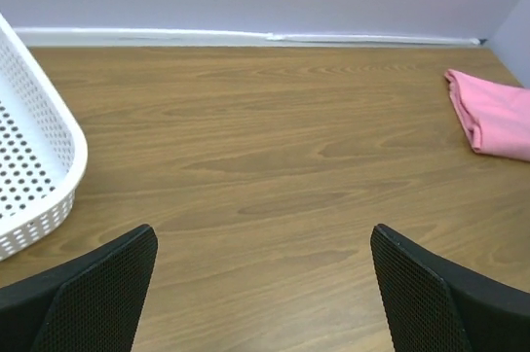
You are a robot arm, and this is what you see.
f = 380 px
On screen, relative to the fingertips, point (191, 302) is lower.
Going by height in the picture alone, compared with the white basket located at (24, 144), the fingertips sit lower.
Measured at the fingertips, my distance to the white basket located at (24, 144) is 39.4 centimetres.
